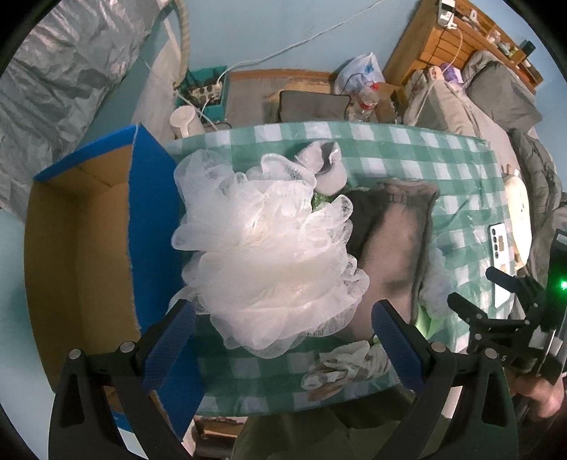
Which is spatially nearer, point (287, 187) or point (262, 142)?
point (287, 187)

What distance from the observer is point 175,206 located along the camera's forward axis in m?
0.235

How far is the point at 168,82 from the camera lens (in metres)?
0.764

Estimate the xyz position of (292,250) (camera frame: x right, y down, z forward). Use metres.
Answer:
(0.007, 0.008, 0.141)

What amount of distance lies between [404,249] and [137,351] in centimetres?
24.2

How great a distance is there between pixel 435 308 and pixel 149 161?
0.352 metres

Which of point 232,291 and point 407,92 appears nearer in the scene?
point 232,291

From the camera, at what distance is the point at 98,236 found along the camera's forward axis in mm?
237

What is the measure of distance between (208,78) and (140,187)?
4.081 feet

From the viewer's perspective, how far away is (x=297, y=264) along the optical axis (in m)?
0.143

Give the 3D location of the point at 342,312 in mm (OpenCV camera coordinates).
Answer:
(51, 62, 169)

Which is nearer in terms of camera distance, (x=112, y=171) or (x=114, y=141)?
(x=114, y=141)

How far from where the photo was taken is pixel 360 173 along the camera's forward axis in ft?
0.876

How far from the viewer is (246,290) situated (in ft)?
0.451

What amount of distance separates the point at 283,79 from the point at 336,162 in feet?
4.100

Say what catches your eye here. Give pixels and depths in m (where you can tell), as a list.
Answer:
- open cardboard box [81, 248]
- checked tablecloth [408, 149]: 0.276 m
- bath pouf [269, 248]: 0.137 m

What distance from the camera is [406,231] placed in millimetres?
207

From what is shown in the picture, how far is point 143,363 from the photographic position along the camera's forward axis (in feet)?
0.194
